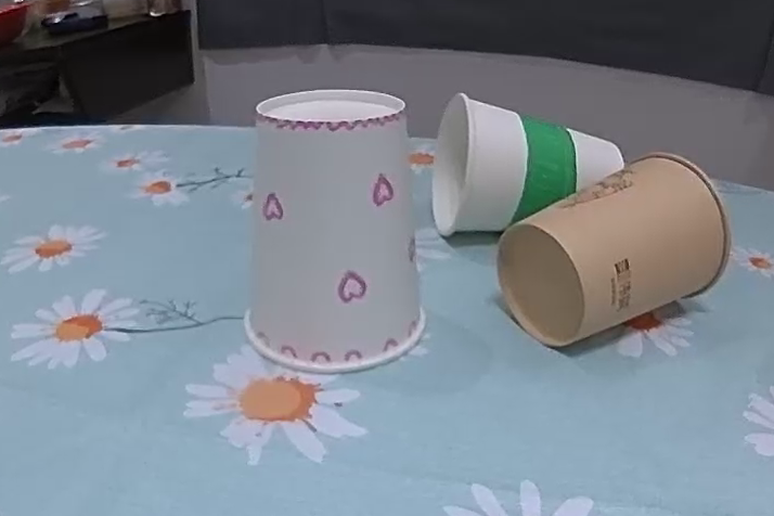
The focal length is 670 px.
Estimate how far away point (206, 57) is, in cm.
105.8
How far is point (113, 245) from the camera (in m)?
0.340
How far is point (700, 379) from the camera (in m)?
0.245
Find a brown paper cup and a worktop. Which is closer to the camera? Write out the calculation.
Brown paper cup: at (615, 263), depth ≈ 23.7 cm
Worktop: at (387, 497), depth ≈ 19.3 cm
Compare the depths: 19.3 < 23.7
Answer: worktop
